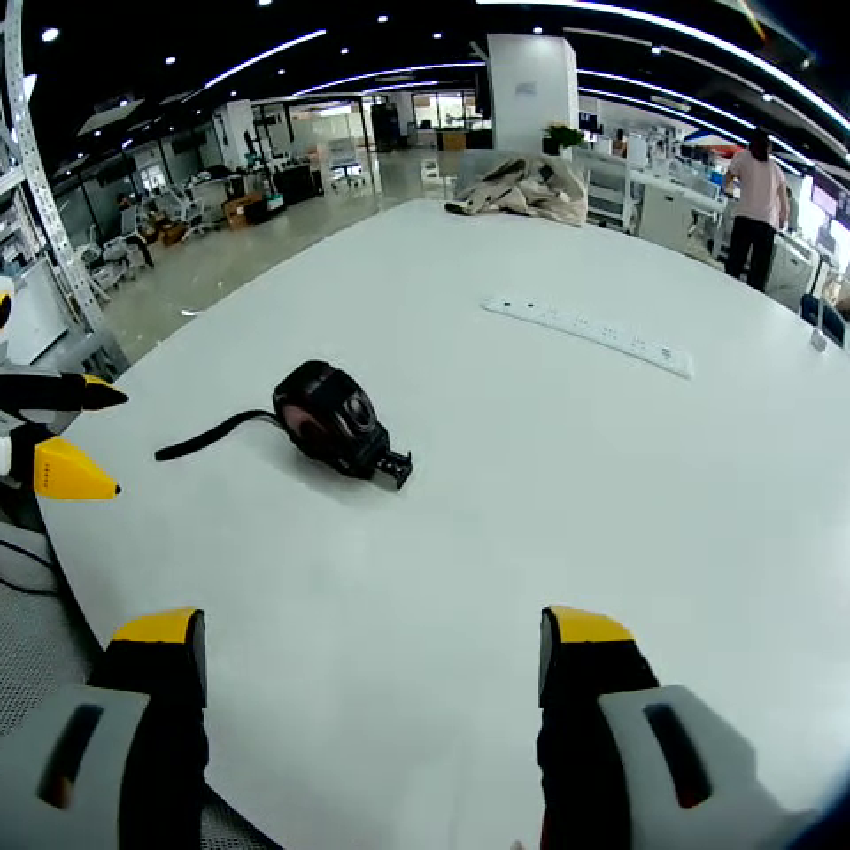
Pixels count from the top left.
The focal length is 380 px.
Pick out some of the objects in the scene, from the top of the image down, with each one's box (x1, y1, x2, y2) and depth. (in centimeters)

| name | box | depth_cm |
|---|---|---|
| cardboard box | [441, 131, 466, 151] | 454.8 |
| beige cloth | [444, 154, 588, 227] | 82.0 |
| cardboard box | [223, 193, 264, 230] | 384.8 |
| white power strip | [482, 296, 694, 379] | 37.1 |
| gray metal shelf | [34, 329, 103, 370] | 75.2 |
| black tape measure | [154, 361, 413, 489] | 26.9 |

